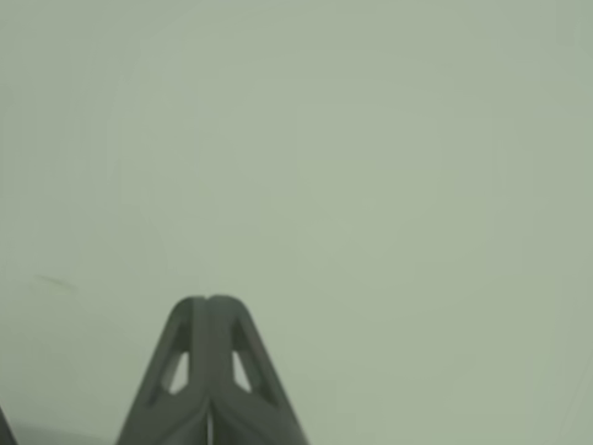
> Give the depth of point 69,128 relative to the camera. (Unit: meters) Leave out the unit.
0.536
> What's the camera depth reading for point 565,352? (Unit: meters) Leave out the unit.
0.659
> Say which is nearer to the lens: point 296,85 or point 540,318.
point 296,85
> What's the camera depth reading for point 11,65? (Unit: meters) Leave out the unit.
0.505
